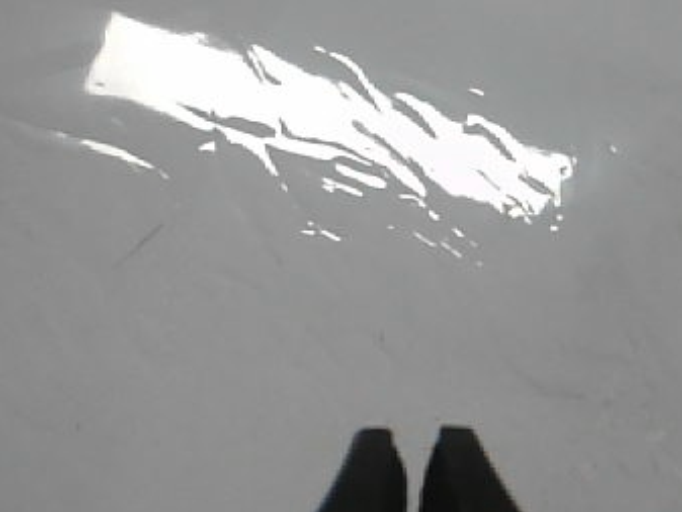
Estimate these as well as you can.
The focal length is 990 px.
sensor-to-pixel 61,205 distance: 25 cm.
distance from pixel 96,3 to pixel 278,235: 8 cm.
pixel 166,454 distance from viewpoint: 25 cm.
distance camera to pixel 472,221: 30 cm.
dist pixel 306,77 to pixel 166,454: 11 cm.
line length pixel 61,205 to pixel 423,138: 11 cm.
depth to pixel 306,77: 29 cm.
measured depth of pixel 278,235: 27 cm.
